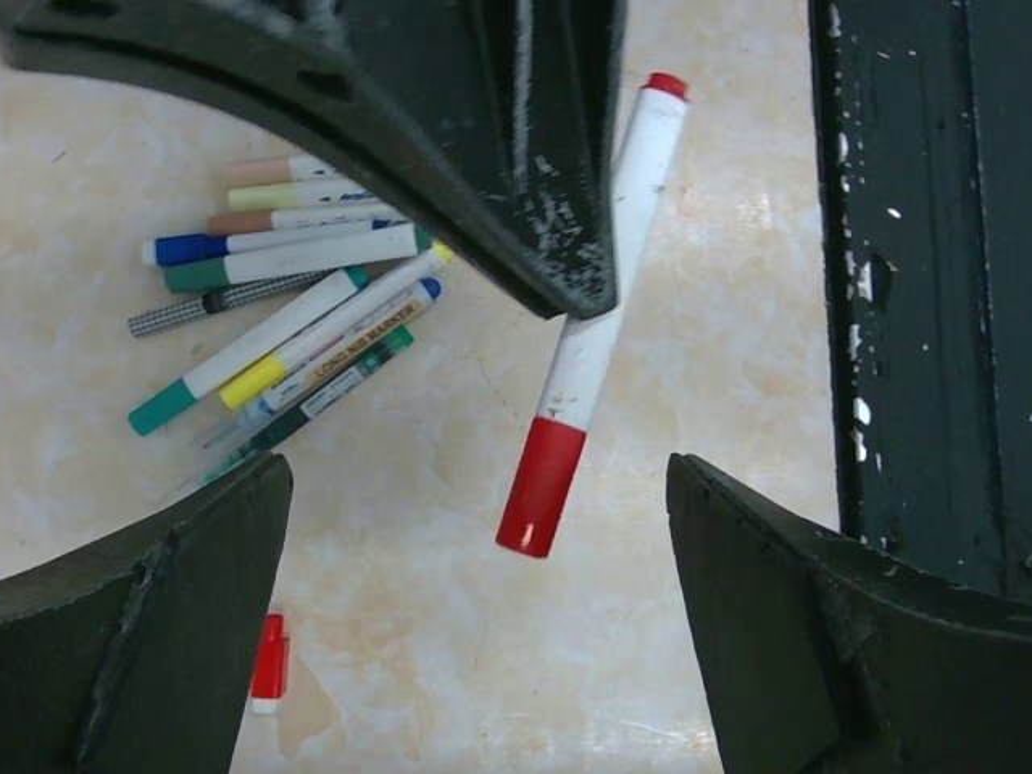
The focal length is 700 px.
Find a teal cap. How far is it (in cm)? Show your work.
Pixel: (171, 399)
Edges: (133, 428), (187, 390)
Size in pixels = √((187 - 133)² + (428 - 390)²) = 66 px
Physical size ≈ 2.9 cm
Distance = focal length × physical size / size in pixels = 700 × 2.9 / 66 = 30.8 cm
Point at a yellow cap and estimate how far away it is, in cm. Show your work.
Pixel: (262, 374)
Edges: (224, 400), (281, 363)
Size in pixels = √((281 - 224)² + (400 - 363)²) = 68 px
Physical size ≈ 3.0 cm
Distance = focal length × physical size / size in pixels = 700 × 3.0 / 68 = 30.9 cm
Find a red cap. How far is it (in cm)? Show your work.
Pixel: (552, 452)
Edges: (520, 551), (560, 425)
Size in pixels = √((560 - 520)² + (551 - 425)²) = 132 px
Physical size ≈ 2.9 cm
Distance = focal length × physical size / size in pixels = 700 × 2.9 / 132 = 15.4 cm
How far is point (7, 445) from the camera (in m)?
0.315
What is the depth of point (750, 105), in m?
0.331
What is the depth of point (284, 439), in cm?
31.0
